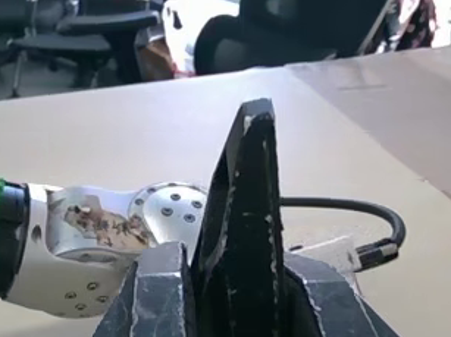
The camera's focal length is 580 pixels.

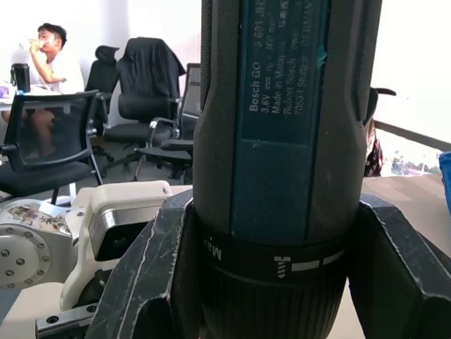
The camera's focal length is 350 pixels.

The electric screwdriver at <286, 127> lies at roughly 0.062 metres from the camera.
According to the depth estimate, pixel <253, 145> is 0.064 metres from the camera.
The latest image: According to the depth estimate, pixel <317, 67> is 0.059 metres from the camera.
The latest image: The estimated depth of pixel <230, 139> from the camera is 0.065 metres.
